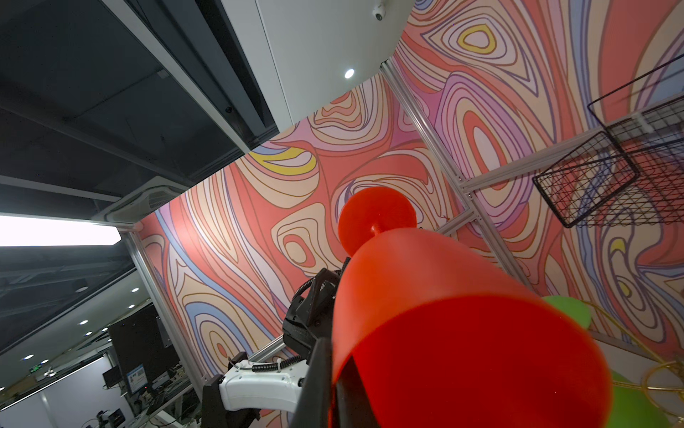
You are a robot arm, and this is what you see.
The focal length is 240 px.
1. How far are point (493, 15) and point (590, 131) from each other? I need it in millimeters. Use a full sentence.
The distance separating point (493, 15) and point (590, 131) is roughly 290 mm.
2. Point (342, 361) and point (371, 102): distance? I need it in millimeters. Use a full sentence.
From point (342, 361) to point (371, 102) it is 905 mm.
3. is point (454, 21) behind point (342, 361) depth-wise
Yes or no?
yes
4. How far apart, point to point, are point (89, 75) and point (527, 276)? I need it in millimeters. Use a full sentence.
The 3D distance between point (89, 75) and point (527, 276) comes to 3314 mm.
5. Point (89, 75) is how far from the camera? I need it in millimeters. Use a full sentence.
The range from the camera to point (89, 75) is 2097 mm.
